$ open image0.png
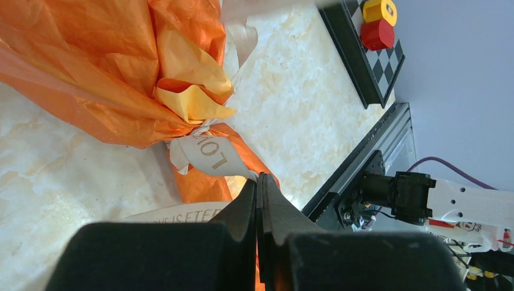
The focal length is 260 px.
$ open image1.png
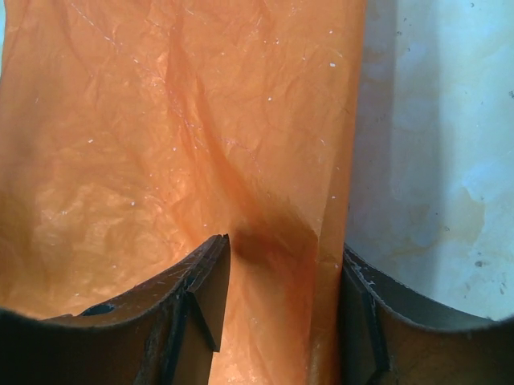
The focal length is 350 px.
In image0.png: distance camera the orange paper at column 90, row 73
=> around 145 millimetres
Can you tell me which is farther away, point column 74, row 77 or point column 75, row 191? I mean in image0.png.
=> point column 75, row 191
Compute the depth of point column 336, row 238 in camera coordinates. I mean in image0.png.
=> around 33 millimetres
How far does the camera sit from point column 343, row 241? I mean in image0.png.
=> around 33 millimetres
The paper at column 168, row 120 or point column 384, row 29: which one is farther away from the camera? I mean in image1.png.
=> the paper at column 168, row 120
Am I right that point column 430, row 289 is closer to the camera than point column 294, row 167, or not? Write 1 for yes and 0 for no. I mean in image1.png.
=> 1
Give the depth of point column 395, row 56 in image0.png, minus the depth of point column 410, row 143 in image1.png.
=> 415 millimetres
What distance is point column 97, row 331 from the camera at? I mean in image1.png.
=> around 46 millimetres
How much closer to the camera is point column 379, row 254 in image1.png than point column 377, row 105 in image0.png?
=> 450 millimetres
